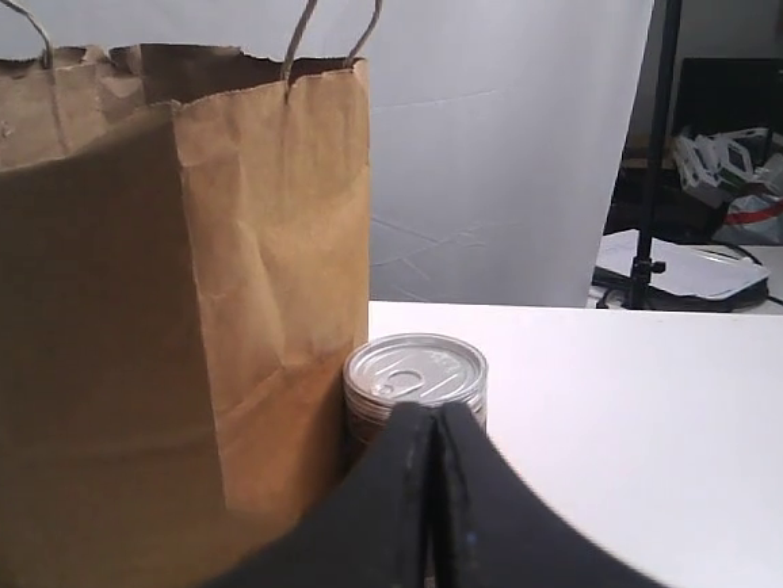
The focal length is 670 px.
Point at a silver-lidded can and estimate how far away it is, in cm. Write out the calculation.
Position in the image: (415, 369)
Edges: (344, 390), (487, 372)
Size in the image = sqrt((487 - 344)**2 + (390 - 372)**2) = 144 px
True size ~ 7.2 cm
Distance from the camera = focal length * true size / size in the image = 670 * 7.2 / 144 = 33.5 cm
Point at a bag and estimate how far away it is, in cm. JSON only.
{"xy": [168, 339], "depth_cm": 24.6}
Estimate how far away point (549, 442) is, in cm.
48.8
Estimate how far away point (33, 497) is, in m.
0.26
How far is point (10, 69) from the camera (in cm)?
32.5
